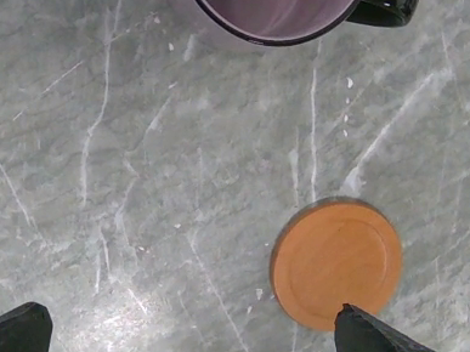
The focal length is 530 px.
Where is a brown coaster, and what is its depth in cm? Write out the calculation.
Pixel: (334, 267)
Edge pixels: (274, 287), (397, 238)
Apparent size = √((397 - 274)² + (287 - 238)²) = 132 px
Physical size ≈ 8.9 cm
Distance from the camera = focal length · physical size / apparent size = 530 · 8.9 / 132 = 35.7 cm
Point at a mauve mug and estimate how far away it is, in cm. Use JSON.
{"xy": [255, 0], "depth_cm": 29.5}
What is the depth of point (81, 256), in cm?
32.4
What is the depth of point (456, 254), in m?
0.37
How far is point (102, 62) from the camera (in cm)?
29.5
